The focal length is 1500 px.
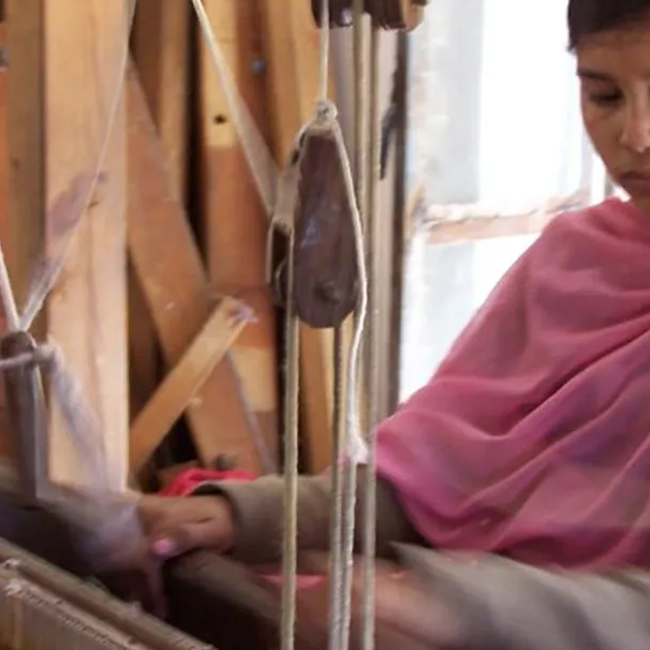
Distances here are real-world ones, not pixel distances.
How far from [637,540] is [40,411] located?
1.45 ft

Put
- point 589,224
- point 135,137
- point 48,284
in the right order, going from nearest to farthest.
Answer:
point 589,224, point 48,284, point 135,137

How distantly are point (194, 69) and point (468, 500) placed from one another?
1.79 metres

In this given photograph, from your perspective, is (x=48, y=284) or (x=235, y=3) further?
(x=235, y=3)

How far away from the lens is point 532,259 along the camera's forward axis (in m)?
1.37

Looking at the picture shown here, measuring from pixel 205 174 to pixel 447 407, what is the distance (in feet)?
5.38

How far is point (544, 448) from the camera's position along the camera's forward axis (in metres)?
1.21

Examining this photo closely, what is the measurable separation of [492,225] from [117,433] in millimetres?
1222

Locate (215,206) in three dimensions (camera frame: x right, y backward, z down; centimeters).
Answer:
(-21, -289, -23)

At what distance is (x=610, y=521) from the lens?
3.62 feet

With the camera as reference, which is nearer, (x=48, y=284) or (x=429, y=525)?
(x=429, y=525)

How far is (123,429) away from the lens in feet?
6.39

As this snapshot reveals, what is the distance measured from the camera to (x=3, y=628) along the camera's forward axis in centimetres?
100

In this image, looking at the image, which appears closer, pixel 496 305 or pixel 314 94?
pixel 496 305

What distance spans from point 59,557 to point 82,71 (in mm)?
702

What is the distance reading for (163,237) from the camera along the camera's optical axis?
281 cm

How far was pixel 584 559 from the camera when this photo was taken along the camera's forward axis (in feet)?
3.67

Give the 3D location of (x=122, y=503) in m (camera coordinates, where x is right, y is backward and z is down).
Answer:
(-0.14, -1.08, 0.13)

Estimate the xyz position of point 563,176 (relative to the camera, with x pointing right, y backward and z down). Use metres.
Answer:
(0.48, -3.04, -0.30)

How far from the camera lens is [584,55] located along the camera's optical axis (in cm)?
111

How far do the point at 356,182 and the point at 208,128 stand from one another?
212 cm

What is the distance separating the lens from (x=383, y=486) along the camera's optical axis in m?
1.30

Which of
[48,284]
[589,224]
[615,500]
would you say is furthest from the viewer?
[48,284]
